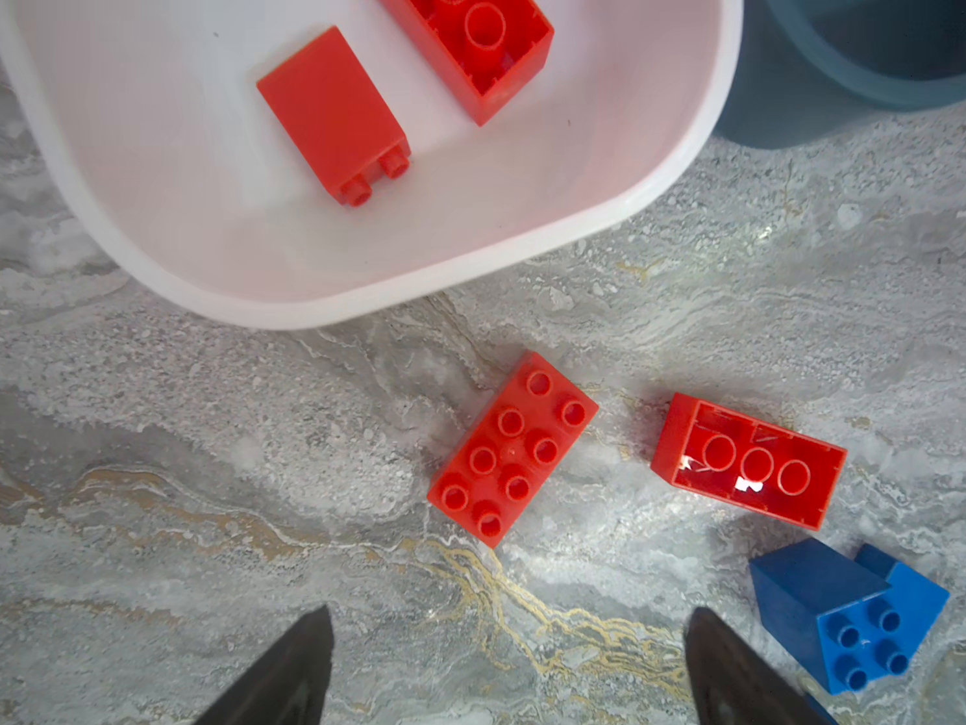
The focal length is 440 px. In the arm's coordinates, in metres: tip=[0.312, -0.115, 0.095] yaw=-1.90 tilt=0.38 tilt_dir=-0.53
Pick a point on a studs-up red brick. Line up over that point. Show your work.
Studs-up red brick: at (511, 449)
Spot straight below the gripper: (490, 516)
Gap right in the image ≈ 0.008 m
Gap up in the image ≈ 0.023 m
Image right, in the arm's axes = (cos(yaw), sin(yaw)) = (cos(-1.90), sin(-1.90)) = (-0.323, -0.946)
Image up, in the arm's axes = (-sin(yaw), cos(yaw)) = (0.946, -0.323)
Move = gap right × image right + gap up × image up = 0.008 × (-0.323, -0.946) + 0.023 × (0.946, -0.323) = (0.019, -0.015) m
Target = tip + move = (0.312, -0.115) + (0.019, -0.015) = (0.331, -0.130) m
Length of the move = √(0.019² + (-0.015)²) = 0.024 m
Already lined up (within 0.02 m)? 0.024 ≥ 0.02, so no
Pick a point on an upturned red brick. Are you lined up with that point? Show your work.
Upturned red brick: at (748, 462)
Spot straight below the gripper: (490, 516)
Gap right in the image ≈ 0.100 m
Gap up in the image ≈ 0.015 m
Image right, in the arm's axes = (cos(yaw), sin(yaw)) = (cos(-1.90), sin(-1.90)) = (-0.323, -0.946)
Image up, in the arm's axes = (-sin(yaw), cos(yaw)) = (0.946, -0.323)
Move = gap right × image right + gap up × image up = 0.100 × (-0.323, -0.946) + 0.015 × (0.946, -0.323) = (-0.018, -0.099) m
Target = tip + move = (0.312, -0.115) + (-0.018, -0.099) = (0.294, -0.214) m
Length of the move = √((-0.018)² + (-0.099)²) = 0.101 m
Lined up (within 0.02 m)? 0.101 ≥ 0.02, so no
